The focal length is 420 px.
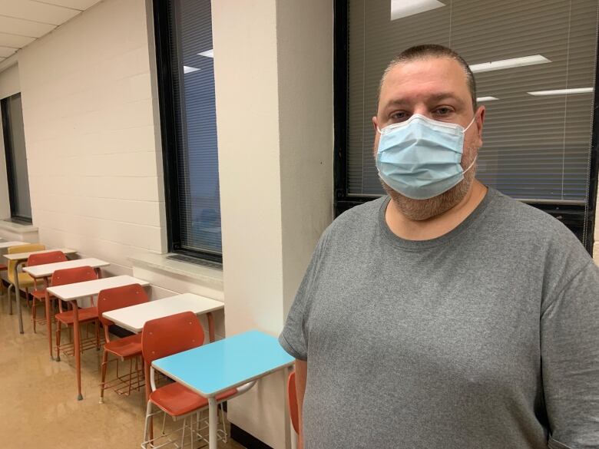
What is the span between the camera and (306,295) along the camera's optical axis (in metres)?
1.09

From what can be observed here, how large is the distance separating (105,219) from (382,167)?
3.77 m

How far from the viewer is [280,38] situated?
1.99 m

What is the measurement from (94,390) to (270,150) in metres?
2.38

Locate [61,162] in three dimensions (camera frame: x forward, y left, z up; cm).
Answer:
(473, 269, 70)

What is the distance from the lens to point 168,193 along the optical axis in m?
3.45

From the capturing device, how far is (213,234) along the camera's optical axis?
3299mm

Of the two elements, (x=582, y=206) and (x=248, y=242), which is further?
(x=248, y=242)

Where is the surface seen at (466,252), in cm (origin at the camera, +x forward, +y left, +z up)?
(80, -32, -5)

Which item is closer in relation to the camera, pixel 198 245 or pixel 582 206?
pixel 582 206

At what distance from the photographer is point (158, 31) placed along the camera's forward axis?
3281 millimetres

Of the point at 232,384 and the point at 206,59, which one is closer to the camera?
the point at 232,384

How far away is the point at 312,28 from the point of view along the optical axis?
2180 mm

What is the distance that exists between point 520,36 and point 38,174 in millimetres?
5540

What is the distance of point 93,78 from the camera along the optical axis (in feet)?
12.9

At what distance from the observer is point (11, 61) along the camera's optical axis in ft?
18.0

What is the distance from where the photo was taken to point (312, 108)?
2.22 m

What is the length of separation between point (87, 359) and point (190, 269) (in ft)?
4.85

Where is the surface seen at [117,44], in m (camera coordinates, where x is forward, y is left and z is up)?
(3.58, 1.56, 1.54)

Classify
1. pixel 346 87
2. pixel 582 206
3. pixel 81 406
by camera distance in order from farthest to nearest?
pixel 81 406, pixel 346 87, pixel 582 206

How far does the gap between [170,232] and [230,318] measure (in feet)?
4.21

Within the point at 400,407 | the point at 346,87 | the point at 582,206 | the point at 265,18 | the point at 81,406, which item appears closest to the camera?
the point at 400,407

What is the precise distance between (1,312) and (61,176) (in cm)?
185
